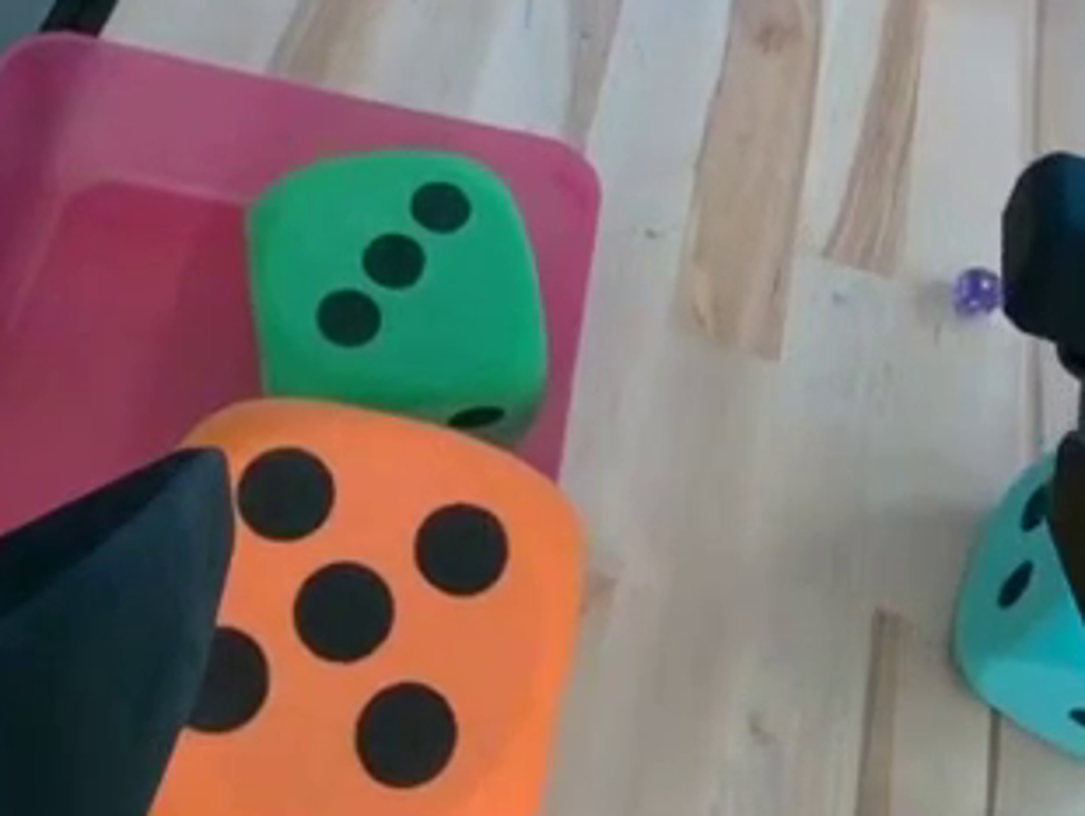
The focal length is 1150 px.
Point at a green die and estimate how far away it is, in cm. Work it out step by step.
Location: (393, 260)
Opposite edges: (257, 297), (540, 297)
Size in the image = 540 - 257 = 283 px
True size ≈ 7.7 cm
Depth = focal length · true size / size in the image = 1150 · 7.7 / 283 = 31.3 cm
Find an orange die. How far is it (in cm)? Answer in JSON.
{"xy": [362, 758], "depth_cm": 18.8}
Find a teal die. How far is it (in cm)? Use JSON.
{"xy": [1030, 667], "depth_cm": 33.8}
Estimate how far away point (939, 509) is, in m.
0.402
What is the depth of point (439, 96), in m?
0.439
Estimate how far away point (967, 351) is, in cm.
43.2
